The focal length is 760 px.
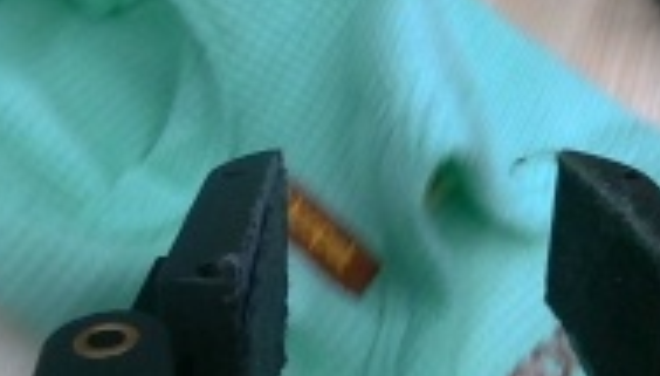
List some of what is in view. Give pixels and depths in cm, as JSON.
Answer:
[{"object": "garment", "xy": [47, 61], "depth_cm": 16.6}]

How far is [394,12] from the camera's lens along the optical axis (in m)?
0.157

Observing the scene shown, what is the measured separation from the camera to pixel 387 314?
0.518ft

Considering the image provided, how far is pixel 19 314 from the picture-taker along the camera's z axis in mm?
141

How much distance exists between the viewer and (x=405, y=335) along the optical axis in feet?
0.515

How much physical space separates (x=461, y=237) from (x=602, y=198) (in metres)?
0.081

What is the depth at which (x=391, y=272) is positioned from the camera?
0.515ft

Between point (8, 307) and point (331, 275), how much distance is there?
6.1cm

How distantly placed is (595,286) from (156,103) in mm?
108

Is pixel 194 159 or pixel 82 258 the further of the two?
pixel 194 159

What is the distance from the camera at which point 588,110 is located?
183 millimetres

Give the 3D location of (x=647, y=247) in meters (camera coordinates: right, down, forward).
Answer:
(0.032, 0.006, 0.077)

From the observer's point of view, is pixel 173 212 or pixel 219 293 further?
pixel 173 212

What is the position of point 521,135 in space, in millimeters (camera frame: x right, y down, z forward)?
(46, -13, 181)

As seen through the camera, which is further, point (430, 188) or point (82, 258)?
point (430, 188)

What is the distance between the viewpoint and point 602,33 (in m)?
0.197

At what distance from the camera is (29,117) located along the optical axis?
15.7 cm

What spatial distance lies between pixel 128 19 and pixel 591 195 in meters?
0.117
